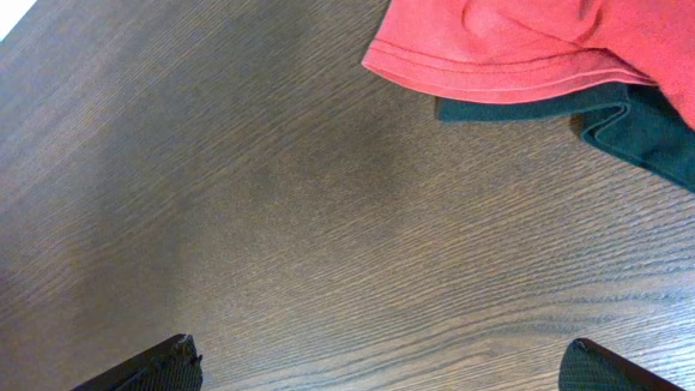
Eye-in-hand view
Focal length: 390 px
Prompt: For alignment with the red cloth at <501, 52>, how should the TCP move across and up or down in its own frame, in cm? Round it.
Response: The sideways and vertical offset from the gripper's axis to the red cloth at <501, 52> is 6 cm right and 6 cm up.

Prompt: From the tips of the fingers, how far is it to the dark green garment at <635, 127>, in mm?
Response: Around 173 mm, I'd say.

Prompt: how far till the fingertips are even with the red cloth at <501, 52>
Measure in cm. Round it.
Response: Around 15 cm to go.

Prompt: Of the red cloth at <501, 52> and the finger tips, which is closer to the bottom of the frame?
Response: The finger tips are closer to the bottom edge than the red cloth at <501, 52>.

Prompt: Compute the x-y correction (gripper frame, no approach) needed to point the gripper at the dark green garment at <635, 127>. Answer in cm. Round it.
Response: It's 12 cm right and 3 cm up in the gripper's frame.

